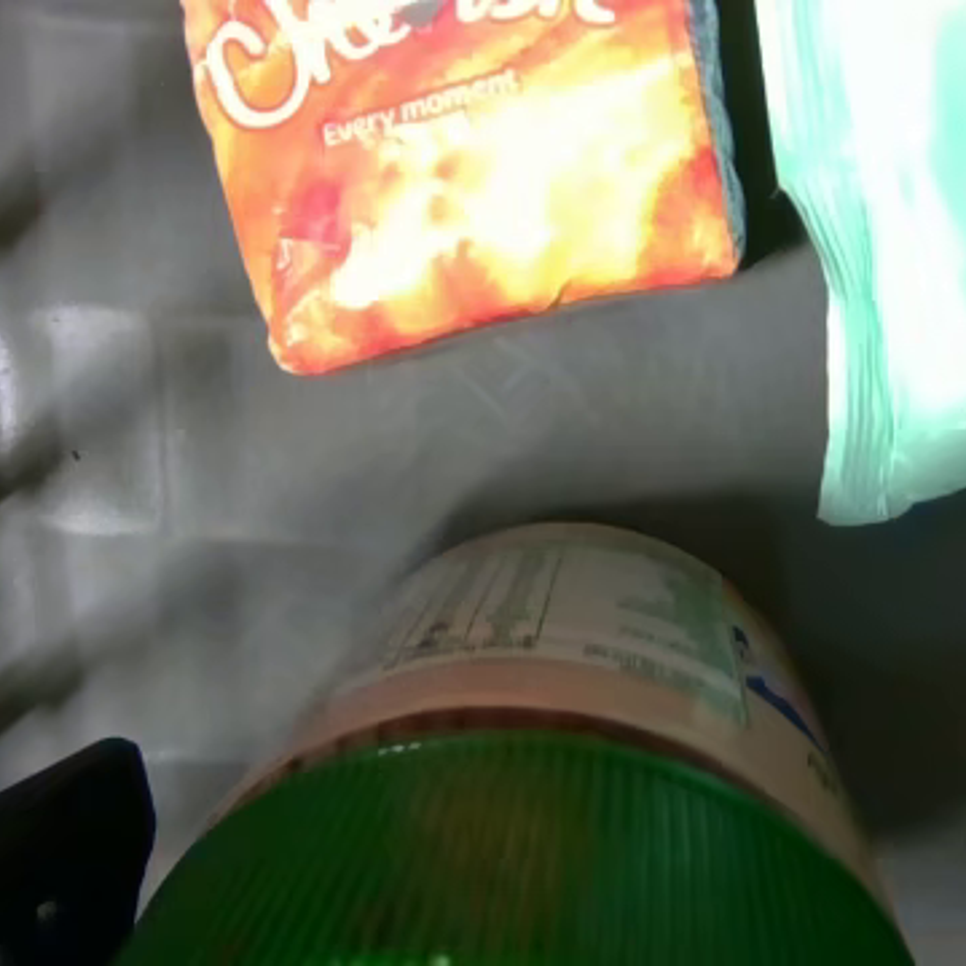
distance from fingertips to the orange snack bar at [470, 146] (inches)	2.7
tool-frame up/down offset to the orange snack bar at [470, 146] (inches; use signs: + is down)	-2.5
